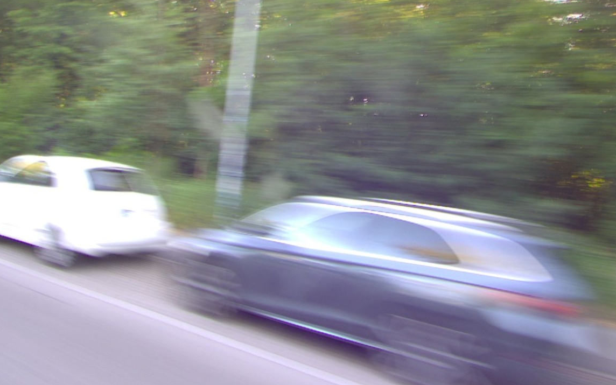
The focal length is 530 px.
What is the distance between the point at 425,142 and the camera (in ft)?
35.2

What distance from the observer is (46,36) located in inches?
1118

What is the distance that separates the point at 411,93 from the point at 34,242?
261 inches

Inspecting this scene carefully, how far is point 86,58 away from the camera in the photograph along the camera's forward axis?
27.5m

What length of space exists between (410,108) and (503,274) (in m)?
5.60

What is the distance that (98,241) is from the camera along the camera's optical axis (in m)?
7.54

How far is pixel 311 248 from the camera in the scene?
512 cm

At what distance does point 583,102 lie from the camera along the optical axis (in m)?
13.2

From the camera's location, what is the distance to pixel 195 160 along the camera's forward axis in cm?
2481

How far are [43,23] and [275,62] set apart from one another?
21027 millimetres

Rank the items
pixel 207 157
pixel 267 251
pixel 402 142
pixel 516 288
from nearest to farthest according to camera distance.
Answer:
1. pixel 516 288
2. pixel 267 251
3. pixel 402 142
4. pixel 207 157

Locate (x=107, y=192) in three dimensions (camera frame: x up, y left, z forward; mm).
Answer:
(-1, 2867, 7833)

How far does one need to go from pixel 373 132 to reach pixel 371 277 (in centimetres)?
655

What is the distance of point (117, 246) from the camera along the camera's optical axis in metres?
7.78

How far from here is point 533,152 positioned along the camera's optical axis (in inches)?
351

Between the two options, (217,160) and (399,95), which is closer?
(399,95)

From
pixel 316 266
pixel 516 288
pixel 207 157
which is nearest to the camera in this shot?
pixel 516 288

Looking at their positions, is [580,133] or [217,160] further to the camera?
[217,160]

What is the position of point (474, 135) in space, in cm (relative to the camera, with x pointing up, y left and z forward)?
(101, -309, 967)

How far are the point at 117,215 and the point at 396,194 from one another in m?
4.52

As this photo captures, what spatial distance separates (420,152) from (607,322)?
4.85m

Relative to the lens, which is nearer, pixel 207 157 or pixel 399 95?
pixel 399 95

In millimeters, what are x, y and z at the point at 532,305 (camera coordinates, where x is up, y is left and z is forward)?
(-825, -1717, 3958)
